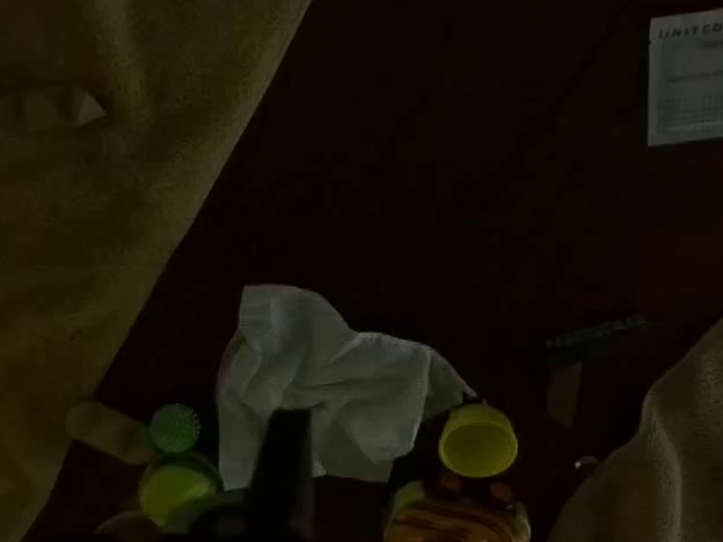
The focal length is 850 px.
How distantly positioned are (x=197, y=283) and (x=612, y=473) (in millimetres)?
359

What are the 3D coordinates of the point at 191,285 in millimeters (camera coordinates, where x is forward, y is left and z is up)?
(617, 122, -11)

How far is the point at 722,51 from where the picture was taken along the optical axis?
49.9cm

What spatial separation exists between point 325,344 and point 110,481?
0.790 feet

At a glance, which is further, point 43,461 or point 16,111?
point 43,461

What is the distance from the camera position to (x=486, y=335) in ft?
2.03

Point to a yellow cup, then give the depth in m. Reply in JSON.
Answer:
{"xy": [477, 445], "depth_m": 0.647}

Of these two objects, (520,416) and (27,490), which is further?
(27,490)

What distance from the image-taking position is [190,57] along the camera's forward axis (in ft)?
1.71

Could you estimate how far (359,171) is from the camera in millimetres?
560

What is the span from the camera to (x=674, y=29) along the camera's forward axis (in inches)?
19.47

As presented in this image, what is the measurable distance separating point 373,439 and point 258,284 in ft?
0.50

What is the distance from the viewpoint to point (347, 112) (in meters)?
0.54

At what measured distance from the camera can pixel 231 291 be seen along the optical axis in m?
0.62

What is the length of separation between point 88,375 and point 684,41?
480 mm

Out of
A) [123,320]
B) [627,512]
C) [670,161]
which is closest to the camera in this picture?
[670,161]

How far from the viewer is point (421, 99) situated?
0.53 meters

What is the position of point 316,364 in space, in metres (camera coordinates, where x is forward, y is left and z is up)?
(0.632, 0.033, -0.070)
